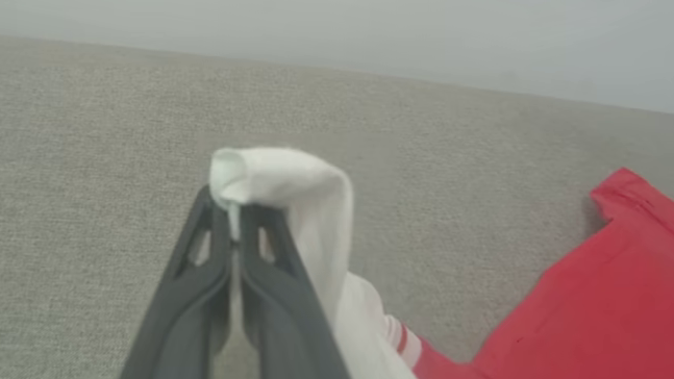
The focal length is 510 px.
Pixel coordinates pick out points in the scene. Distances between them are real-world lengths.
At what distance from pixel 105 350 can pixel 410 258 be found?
6.27 inches

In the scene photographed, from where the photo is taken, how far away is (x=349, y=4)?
1.955ft

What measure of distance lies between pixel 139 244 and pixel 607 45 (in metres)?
0.70

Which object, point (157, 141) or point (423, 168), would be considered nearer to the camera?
point (157, 141)

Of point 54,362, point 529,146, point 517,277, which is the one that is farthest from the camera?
point 529,146

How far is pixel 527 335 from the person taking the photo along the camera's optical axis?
0.26 m

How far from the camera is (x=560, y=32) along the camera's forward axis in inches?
27.24

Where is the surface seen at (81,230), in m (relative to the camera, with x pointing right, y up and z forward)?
(-0.124, -0.020, 0.234)

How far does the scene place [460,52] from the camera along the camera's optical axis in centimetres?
67.6

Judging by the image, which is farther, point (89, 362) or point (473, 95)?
point (473, 95)

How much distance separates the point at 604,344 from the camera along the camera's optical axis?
0.28 meters

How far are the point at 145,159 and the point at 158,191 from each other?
2.9cm

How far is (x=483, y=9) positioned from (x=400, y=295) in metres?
0.49

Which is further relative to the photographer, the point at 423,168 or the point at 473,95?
the point at 473,95

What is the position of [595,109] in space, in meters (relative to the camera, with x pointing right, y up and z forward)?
(0.248, 0.078, 0.524)

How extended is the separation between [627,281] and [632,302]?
0.01 meters

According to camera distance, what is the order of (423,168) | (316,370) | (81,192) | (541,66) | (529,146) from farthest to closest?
(541,66) → (529,146) → (423,168) → (81,192) → (316,370)

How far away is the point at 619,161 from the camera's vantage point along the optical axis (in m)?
0.44

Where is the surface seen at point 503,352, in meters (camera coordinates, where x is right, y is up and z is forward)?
(0.076, -0.075, 0.252)

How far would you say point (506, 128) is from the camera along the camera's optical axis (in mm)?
432

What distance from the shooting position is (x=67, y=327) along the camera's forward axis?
19.8cm

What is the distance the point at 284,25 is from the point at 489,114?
0.27 m

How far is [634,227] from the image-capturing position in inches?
13.88
